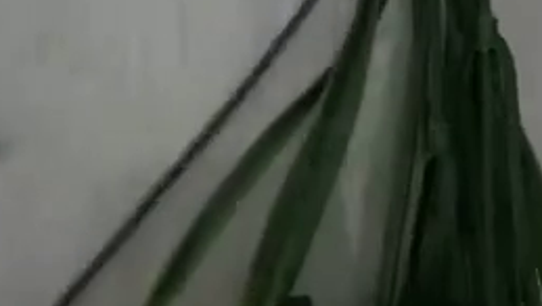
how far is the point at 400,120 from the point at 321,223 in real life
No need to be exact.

1 inch

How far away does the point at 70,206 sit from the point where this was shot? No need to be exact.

5 inches

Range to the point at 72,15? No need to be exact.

5 inches

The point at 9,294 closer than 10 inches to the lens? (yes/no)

Yes

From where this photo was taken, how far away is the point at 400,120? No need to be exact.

5 inches

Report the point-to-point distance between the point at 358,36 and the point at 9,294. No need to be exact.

3 inches

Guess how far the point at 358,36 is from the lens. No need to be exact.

5 inches

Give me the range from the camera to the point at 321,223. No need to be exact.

4 inches

